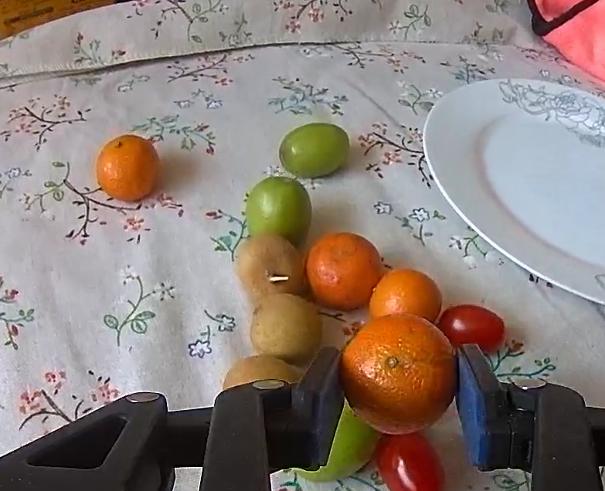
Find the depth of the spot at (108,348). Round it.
about 9 in

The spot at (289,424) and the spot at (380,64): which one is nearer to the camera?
the spot at (289,424)

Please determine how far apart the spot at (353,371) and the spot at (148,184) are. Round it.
about 7 in

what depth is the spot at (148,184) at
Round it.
about 11 in

